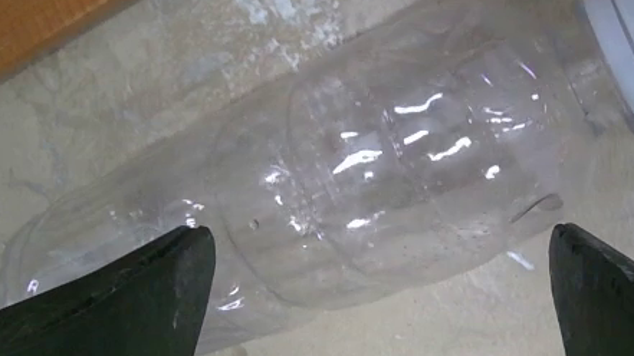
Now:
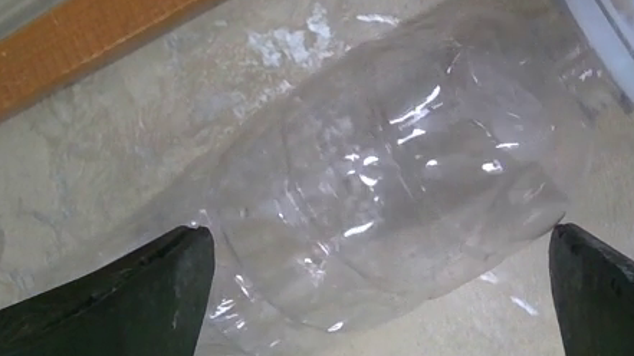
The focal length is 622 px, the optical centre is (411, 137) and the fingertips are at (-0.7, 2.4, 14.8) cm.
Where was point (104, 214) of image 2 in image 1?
[95, 181]
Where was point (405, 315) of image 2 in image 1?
[404, 289]
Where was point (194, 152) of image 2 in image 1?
[184, 116]
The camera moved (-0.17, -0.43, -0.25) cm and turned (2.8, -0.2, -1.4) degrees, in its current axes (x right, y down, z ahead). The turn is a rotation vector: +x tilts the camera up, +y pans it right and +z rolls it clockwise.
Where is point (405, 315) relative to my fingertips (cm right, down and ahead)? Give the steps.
Same point in image 1: (404, 289)
Lens distortion: too large to triangulate
Depth ~ 20.8 cm
Right of the camera = (x - centre x) * depth / focal length = (405 - 411) * 20.8 / 622 = -0.2 cm
Down from the camera = (y - centre y) * depth / focal length = (315 - 137) * 20.8 / 622 = 6.0 cm
Offset = (right, down, depth) - fingertips = (-0.2, 6.0, 20.8) - (-0.7, 2.4, 14.8) = (0.5, 3.6, 6.0) cm
Between the fingers? no
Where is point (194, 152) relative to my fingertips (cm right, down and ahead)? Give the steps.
Same point in image 1: (184, 116)
Lens distortion: small, but there's too little parallax to triangulate reliably
Depth ~ 21.5 cm
Right of the camera = (x - centre x) * depth / focal length = (194 - 411) * 21.5 / 622 = -7.5 cm
Down from the camera = (y - centre y) * depth / focal length = (152 - 137) * 21.5 / 622 = 0.5 cm
Offset = (right, down, depth) - fingertips = (-7.5, 0.5, 21.5) - (-0.7, 2.4, 14.8) = (-6.8, -1.9, 6.7) cm
Between the fingers? no
